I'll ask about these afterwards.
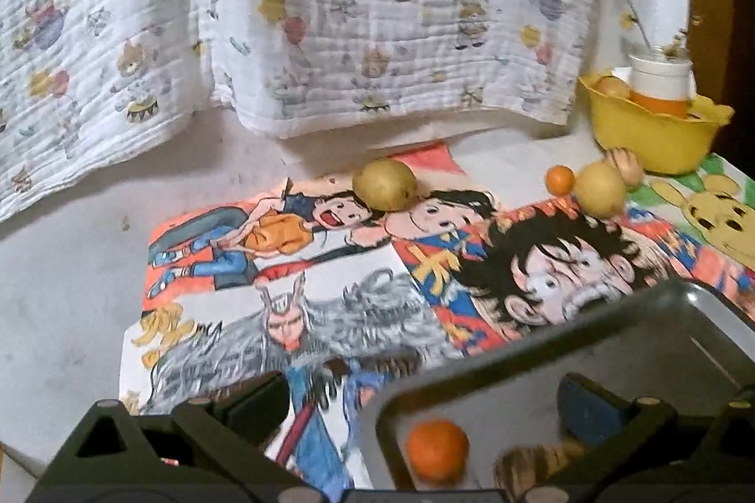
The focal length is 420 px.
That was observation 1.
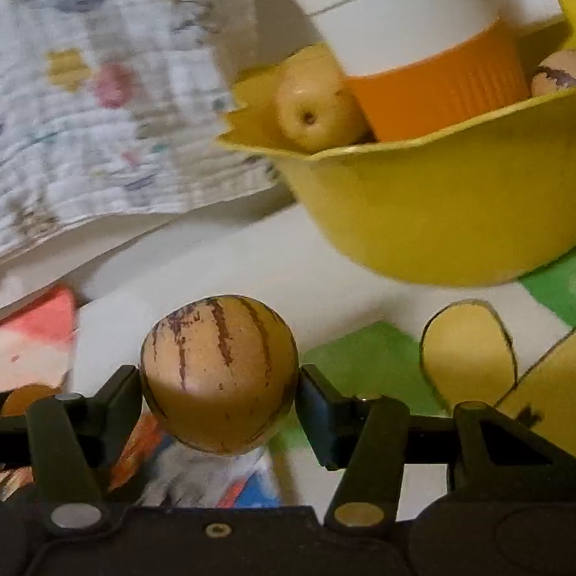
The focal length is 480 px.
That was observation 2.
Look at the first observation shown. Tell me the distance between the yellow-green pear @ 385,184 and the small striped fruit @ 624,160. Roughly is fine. The yellow-green pear @ 385,184 and the small striped fruit @ 624,160 sit about 273 mm from each other.
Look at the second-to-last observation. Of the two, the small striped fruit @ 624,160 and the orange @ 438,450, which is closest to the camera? Comparing the small striped fruit @ 624,160 with the orange @ 438,450, the nearer to the camera is the orange.
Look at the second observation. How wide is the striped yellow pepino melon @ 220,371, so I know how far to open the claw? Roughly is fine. The true width of the striped yellow pepino melon @ 220,371 is 45 mm.
